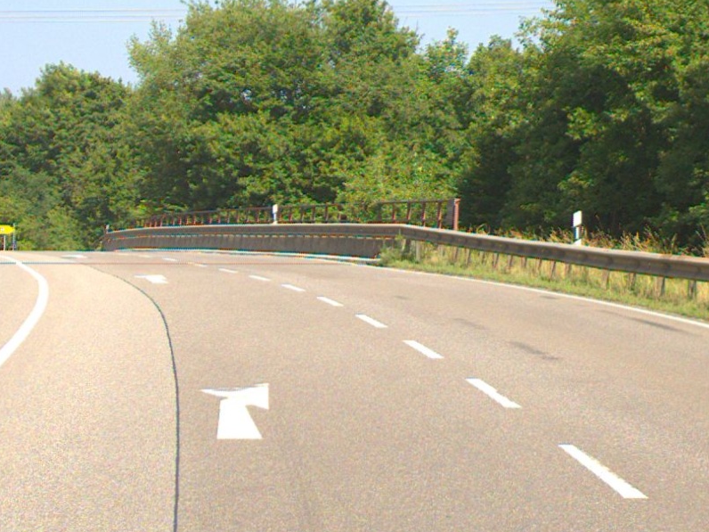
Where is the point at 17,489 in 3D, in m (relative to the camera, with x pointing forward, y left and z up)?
(14.47, 1.60, -1.05)

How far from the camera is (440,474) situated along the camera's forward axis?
1565 centimetres

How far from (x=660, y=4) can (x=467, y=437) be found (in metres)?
42.9

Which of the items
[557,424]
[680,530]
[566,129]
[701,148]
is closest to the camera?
[680,530]

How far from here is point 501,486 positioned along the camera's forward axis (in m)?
15.1

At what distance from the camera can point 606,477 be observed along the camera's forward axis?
15574 mm

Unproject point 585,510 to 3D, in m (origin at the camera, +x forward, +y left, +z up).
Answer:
(13.99, -1.06, -1.11)

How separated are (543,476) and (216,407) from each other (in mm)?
4818

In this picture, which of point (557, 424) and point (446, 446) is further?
point (557, 424)

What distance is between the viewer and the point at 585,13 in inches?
2437

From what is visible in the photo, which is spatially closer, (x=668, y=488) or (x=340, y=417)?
(x=668, y=488)

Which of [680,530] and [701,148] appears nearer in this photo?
[680,530]

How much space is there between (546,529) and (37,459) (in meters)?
3.90

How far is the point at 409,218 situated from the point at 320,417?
47704mm

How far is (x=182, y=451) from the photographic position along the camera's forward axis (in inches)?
660

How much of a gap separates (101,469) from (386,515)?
7.88 ft

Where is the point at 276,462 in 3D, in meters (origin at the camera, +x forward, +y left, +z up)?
(16.18, 0.41, -1.03)

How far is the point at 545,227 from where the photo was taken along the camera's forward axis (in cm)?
6095

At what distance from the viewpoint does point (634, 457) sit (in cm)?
1667

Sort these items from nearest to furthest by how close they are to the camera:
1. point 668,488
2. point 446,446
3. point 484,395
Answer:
point 668,488, point 446,446, point 484,395

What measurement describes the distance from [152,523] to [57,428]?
16.0ft

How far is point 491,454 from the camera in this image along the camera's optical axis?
1676 cm

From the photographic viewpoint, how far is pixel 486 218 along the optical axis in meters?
63.9
